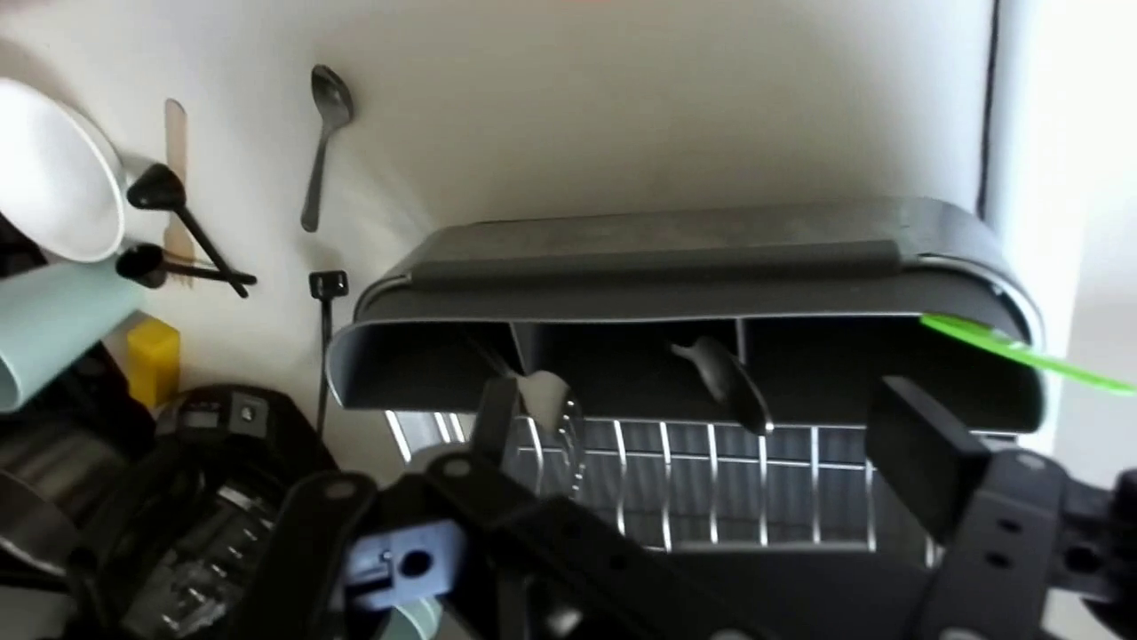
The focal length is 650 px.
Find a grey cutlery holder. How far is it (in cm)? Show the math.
Location: (566, 296)
Edge pixels: (361, 296), (1040, 318)
Apparent size = sqrt((1040 - 361)^2 + (318 - 296)^2) = 679 px
Physical size: about 28.1 cm
Depth = focal length * physical size / apparent size = 650 * 28.1 / 679 = 26.9 cm
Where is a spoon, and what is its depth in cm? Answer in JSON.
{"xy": [329, 90], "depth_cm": 39.5}
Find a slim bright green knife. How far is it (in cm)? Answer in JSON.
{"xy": [969, 332], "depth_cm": 18.7}
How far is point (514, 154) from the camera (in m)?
0.40
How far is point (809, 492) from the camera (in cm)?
41.0
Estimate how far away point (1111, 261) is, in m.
0.33
